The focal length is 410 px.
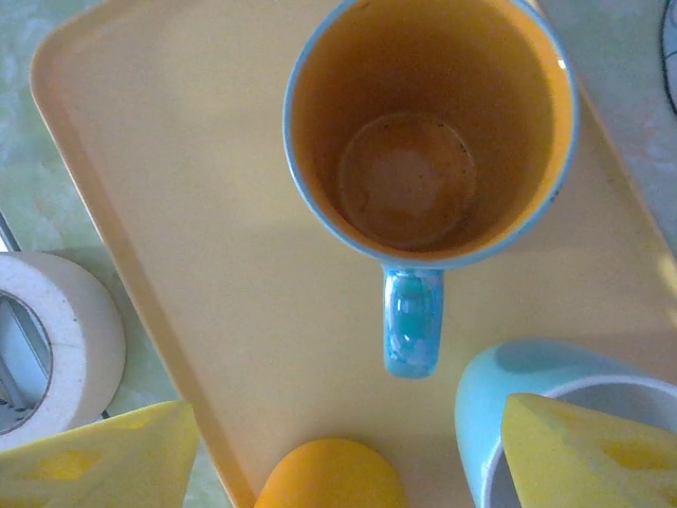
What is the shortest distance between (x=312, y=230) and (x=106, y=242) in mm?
119

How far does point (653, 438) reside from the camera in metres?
0.069

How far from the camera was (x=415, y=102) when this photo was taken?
0.677 ft

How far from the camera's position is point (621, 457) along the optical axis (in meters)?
0.071

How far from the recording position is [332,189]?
0.679 ft

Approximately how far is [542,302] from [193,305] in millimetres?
198

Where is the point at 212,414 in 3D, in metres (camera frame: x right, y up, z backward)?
(-0.075, -0.093, -0.239)

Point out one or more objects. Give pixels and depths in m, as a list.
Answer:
- empty patterned blue cup [427, 127]: 0.221 m
- pale blue cup [492, 387]: 0.159 m

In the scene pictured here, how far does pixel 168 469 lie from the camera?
0.081 metres

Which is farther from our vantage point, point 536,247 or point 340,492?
point 536,247

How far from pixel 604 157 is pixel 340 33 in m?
0.168

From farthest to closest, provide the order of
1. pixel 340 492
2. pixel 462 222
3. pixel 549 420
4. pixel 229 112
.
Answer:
pixel 229 112 → pixel 462 222 → pixel 340 492 → pixel 549 420

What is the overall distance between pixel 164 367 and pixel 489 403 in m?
0.178

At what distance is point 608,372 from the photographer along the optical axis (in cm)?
13.0

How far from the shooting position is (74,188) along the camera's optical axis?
0.816ft

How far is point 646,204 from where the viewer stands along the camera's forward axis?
213mm

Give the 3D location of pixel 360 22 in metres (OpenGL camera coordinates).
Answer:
(0.006, 0.072, -0.126)

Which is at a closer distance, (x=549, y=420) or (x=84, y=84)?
(x=549, y=420)
